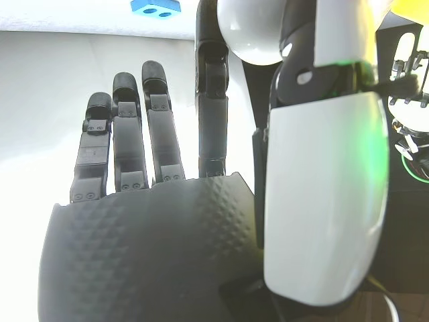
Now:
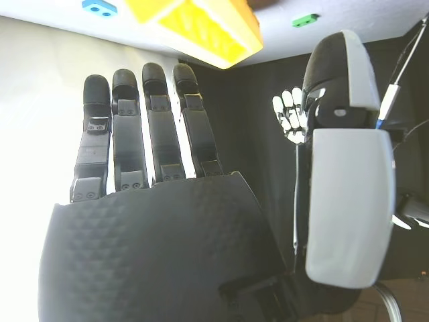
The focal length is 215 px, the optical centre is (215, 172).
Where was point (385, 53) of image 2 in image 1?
out of view
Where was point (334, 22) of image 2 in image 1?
out of view
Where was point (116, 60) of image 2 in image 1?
[170, 63]
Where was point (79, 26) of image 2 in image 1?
[127, 28]
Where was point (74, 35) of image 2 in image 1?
[122, 40]
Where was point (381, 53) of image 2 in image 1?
out of view
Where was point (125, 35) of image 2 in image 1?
[179, 31]
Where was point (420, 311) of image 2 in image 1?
out of view
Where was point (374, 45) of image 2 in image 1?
out of view
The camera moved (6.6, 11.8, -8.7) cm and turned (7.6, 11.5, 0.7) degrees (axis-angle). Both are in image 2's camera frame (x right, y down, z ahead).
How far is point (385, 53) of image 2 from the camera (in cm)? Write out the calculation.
In image 1: out of view, so can't triangulate
Depth by eye ≈ 74.3 cm
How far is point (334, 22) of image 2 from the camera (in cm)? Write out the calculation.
In image 1: out of view, so can't triangulate
Depth by eye ≈ 55.1 cm
